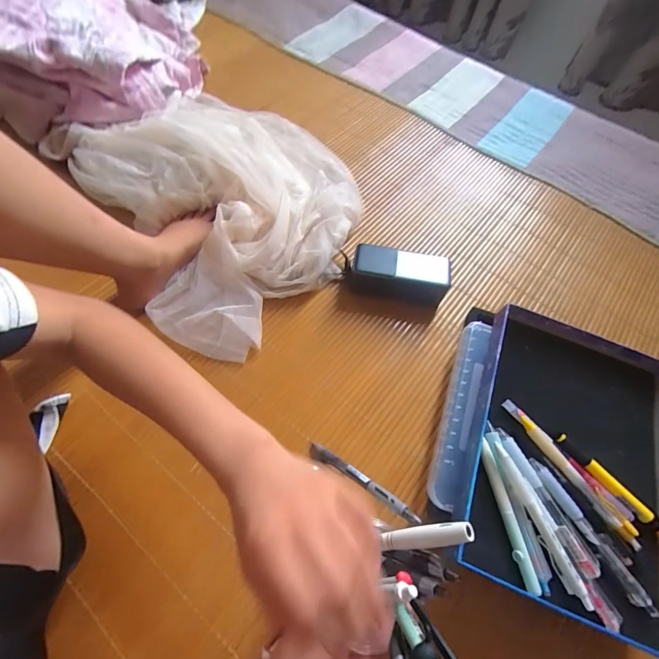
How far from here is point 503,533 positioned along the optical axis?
314 millimetres

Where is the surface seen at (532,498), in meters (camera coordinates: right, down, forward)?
(0.178, 0.148, 0.312)

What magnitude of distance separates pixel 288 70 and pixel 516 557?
0.98 metres

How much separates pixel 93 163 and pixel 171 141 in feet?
0.41

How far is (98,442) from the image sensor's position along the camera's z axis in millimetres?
389

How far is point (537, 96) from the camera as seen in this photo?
74.4 cm

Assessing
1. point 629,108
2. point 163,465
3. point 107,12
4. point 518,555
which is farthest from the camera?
point 629,108

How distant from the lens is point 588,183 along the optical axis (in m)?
0.64

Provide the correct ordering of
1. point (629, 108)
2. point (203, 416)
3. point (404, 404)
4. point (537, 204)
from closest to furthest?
point (203, 416) < point (404, 404) < point (537, 204) < point (629, 108)

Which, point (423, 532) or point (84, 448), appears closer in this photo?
point (423, 532)

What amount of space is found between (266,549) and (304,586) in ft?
0.08

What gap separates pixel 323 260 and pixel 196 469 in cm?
28.5

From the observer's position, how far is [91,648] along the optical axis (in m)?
0.31

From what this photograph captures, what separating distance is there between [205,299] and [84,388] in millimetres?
168

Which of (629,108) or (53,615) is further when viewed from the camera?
(629,108)

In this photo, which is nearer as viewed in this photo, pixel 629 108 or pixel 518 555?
pixel 518 555

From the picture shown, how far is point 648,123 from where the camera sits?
3.450ft

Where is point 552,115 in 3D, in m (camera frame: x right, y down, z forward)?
(0.454, -0.435, 0.721)

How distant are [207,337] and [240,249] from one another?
123 mm

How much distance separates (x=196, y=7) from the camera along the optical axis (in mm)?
986

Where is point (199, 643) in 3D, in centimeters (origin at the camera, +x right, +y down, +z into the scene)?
(-11.2, 27.1, 30.6)

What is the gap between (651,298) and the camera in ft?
1.73

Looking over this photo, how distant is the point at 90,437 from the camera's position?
1.282 feet
